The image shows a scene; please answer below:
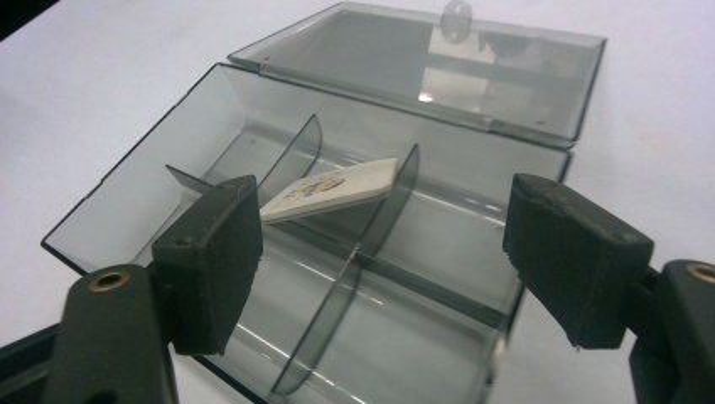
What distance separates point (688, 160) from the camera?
16.8 cm

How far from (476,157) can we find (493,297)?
0.201 feet

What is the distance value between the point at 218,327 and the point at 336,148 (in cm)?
14.1

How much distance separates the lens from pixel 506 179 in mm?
170

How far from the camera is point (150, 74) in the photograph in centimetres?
29.3

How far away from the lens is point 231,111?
216 millimetres

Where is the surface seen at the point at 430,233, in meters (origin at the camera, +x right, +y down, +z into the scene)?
(0.035, 0.015, 0.172)

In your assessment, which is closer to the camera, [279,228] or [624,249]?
[624,249]

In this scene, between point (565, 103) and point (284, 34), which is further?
point (284, 34)

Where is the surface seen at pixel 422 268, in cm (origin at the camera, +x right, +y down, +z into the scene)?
(2.9, 3.0, 16.3)

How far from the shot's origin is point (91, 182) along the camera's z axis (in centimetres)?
23.8

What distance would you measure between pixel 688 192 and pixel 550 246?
12.9cm

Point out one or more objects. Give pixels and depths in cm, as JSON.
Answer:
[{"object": "flat card", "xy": [333, 192], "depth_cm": 14.5}]

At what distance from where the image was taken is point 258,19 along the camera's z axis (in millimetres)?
303

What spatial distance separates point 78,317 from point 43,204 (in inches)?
9.46

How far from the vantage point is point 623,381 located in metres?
0.130

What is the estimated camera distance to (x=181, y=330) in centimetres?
7.1

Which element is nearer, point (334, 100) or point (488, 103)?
point (334, 100)
